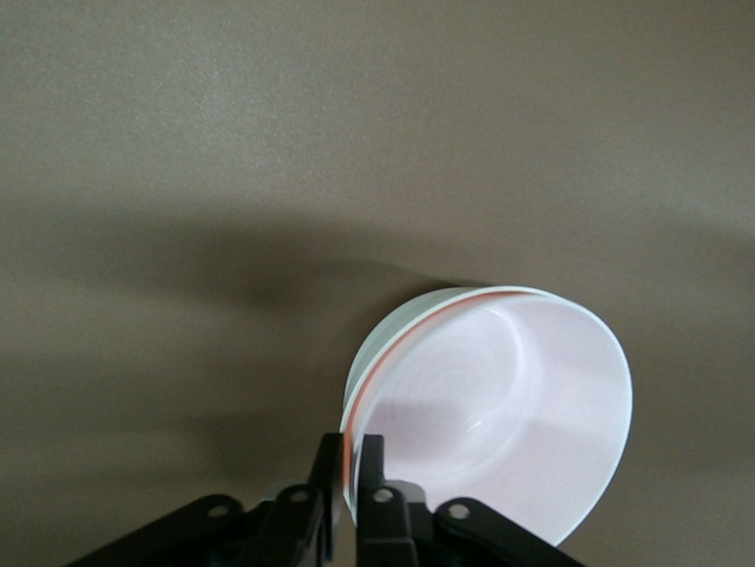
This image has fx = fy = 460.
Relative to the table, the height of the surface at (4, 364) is 0.0 cm.
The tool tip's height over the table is 4.5 cm.
